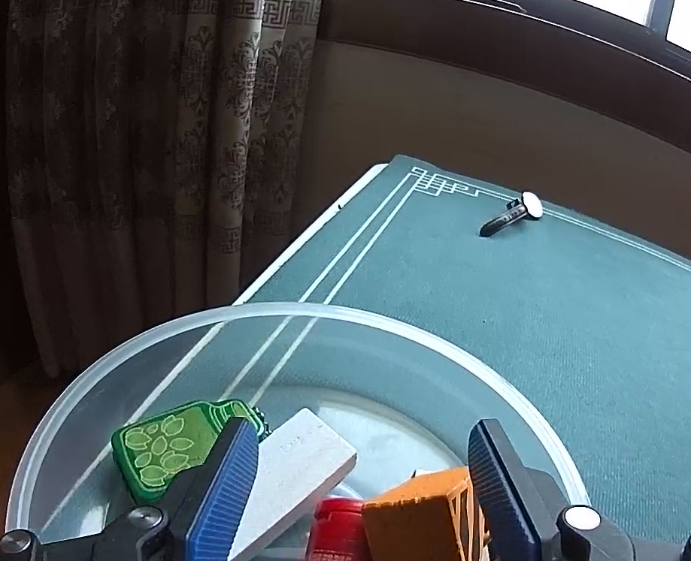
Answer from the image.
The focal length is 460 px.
Q: What is the depth value of the bowl at 119,398? No need to be exact. Reply in plain English.
A: Relative to the camera, the bowl at 119,398 sits at a depth of 0.19 m.
Q: What is the depth value of the spot at 94,195? No need to be exact. Reply in plain English.
A: Relative to the camera, the spot at 94,195 sits at a depth of 0.77 m.
Q: What is the depth value of the spot at 678,491? No need to be exact. Reply in plain English.
A: Relative to the camera, the spot at 678,491 sits at a depth of 0.20 m.
Q: What is the depth value of the spot at 375,40? No need to be exact. Reply in plain English.
A: Relative to the camera, the spot at 375,40 sits at a depth of 0.70 m.
Q: What is the depth value of the spot at 564,241? No need to be exact. Reply in plain English.
A: Relative to the camera, the spot at 564,241 sits at a depth of 0.45 m.
Q: What is the depth value of the spot at 277,386? No need to be exact. Reply in plain English.
A: Relative to the camera, the spot at 277,386 sits at a depth of 0.24 m.
